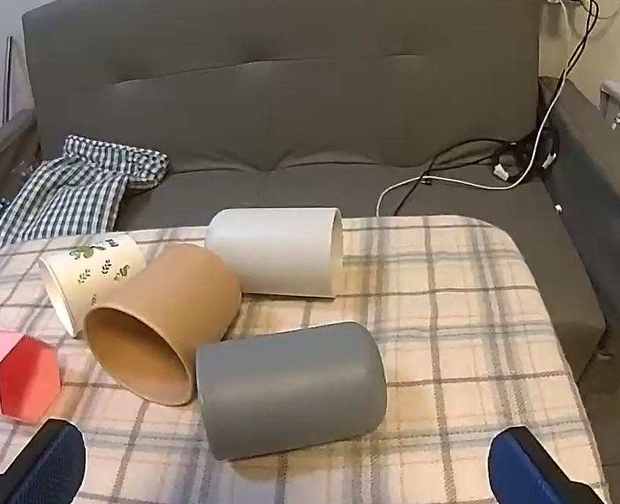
Tell me the distance from the camera to the surface at (268, 339). (in mm) Format: JSON
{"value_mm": 271}
Roughly how far is the surface at (31, 44) from the surface at (71, 143) in the actual scene (mm)? Format: JSON
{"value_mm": 282}
the depth at the surface at (341, 413) (mm)? Format: JSON
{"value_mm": 255}
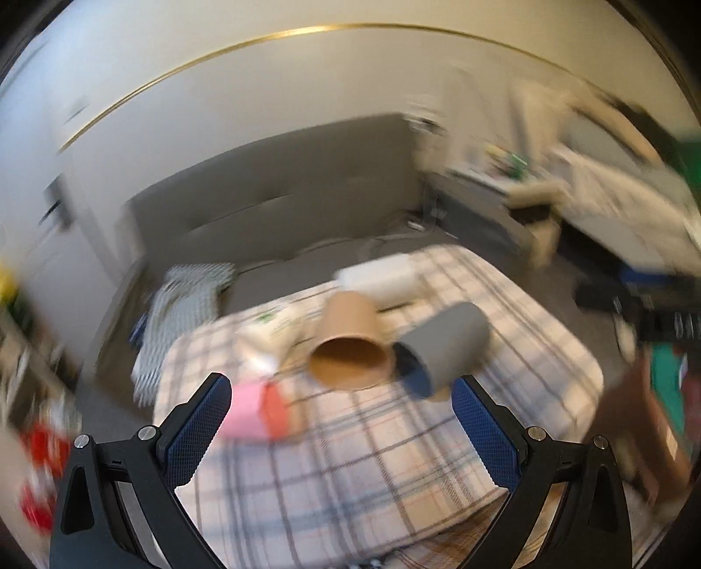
Tell me the distance from the camera to the surface at (270, 467). (in mm) Format: JSON
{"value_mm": 232}
Roughly how far is the surface at (324, 232) from the surface at (492, 370) in the actual scene (mm)? Format: JSON
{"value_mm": 815}
the depth at the surface at (355, 146) (mm)? Format: JSON
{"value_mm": 856}
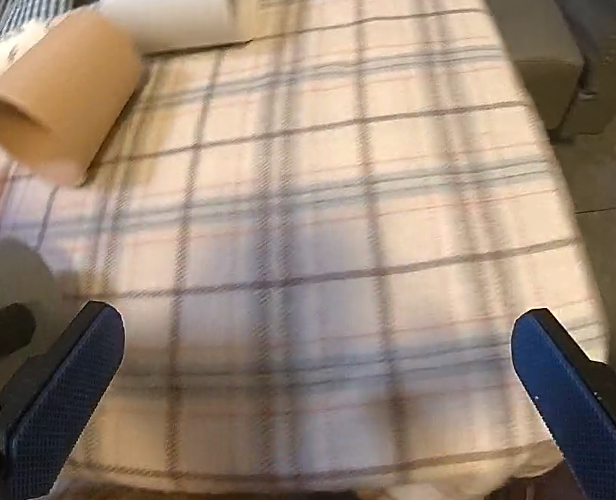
Tell me the distance from the camera to the surface at (298, 484). (in mm) Format: JSON
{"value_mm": 184}
Roughly how far is the surface at (292, 284) from the surface at (298, 484) in the actual scene (mm)? Format: JSON
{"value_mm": 94}
the depth at the surface at (486, 100) (mm)? Format: JSON
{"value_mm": 251}
